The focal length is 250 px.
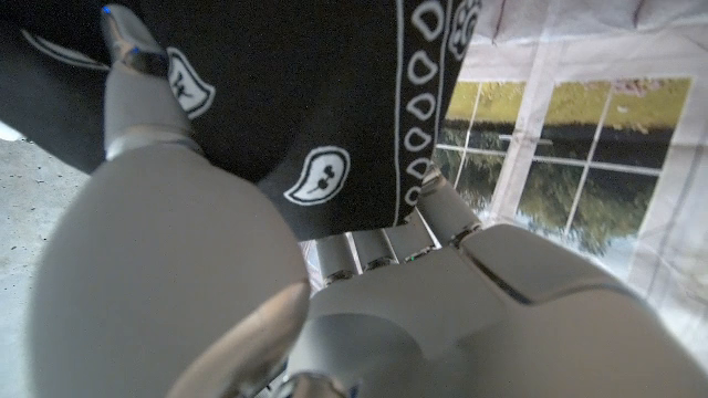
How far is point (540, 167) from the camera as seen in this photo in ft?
1.41

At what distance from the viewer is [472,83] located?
50.0 cm

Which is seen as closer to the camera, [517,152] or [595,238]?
[595,238]

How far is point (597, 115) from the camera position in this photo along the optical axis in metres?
0.39

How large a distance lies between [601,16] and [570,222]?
0.30 metres

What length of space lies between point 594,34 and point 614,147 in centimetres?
17.1

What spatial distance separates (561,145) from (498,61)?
18.5cm

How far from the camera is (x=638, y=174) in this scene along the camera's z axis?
1.159 ft

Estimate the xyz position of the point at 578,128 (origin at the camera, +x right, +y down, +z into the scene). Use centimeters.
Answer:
(37.6, -11.6, 40.4)

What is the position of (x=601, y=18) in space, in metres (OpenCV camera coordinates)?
(0.397, -0.271, 0.387)

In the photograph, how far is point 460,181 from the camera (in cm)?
51.6

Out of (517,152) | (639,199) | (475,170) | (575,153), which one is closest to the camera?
(639,199)

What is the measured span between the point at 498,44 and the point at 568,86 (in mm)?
140

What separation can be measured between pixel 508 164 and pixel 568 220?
126 mm

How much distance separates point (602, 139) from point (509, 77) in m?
0.18

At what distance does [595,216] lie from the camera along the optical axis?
0.38 metres

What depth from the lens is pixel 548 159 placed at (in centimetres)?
42.3

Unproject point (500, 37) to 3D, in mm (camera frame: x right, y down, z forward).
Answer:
(287, -293, 466)

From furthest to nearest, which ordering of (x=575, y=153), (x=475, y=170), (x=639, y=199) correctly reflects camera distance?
(x=475, y=170), (x=575, y=153), (x=639, y=199)

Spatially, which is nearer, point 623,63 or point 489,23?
point 623,63

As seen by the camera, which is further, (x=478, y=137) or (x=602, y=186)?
(x=478, y=137)

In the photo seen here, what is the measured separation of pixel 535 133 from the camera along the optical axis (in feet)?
1.45

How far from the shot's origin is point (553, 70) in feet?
1.40
